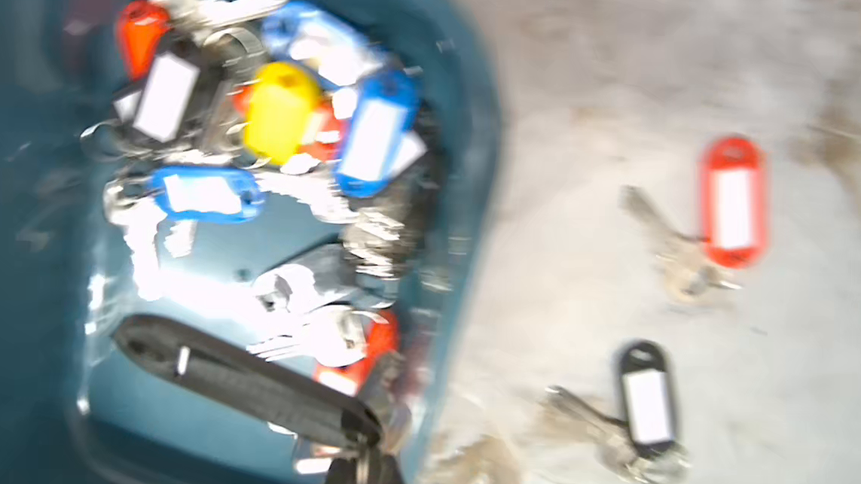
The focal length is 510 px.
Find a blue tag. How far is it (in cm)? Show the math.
Pixel: (197, 193)
Opposite edges: (151, 191), (264, 197)
Span in the image = √((264 − 151)² + (197 − 191)²) = 113 px
Actual span ≈ 4.8 cm
Distance from the camera = focal length × actual span ÷ span in the image = 510 × 4.8 ÷ 113 = 21.7 cm
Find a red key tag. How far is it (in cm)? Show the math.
Pixel: (734, 171)
Opposite edges: (733, 136), (735, 268)
Span in the image = √((735 − 733)² + (268 − 136)²) = 132 px
Actual span ≈ 5.0 cm
Distance from the camera = focal length × actual span ÷ span in the image = 510 × 5.0 ÷ 132 = 19.3 cm
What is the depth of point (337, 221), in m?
0.212
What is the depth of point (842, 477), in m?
0.222
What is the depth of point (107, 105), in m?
0.208
